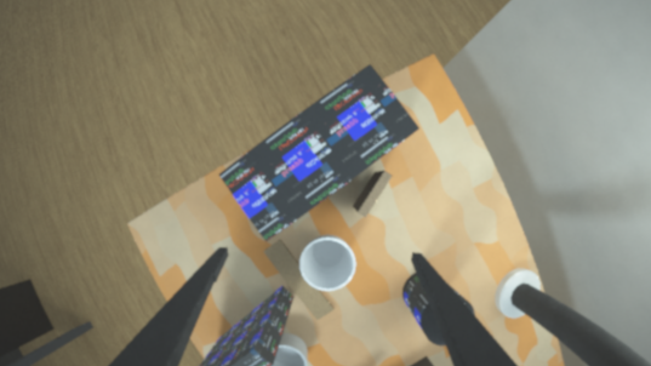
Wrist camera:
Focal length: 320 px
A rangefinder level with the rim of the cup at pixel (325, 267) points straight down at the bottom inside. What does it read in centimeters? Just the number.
7.4
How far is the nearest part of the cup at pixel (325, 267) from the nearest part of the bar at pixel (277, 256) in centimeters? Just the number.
2.1
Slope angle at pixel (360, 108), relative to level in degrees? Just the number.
0
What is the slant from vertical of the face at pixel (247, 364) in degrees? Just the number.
89
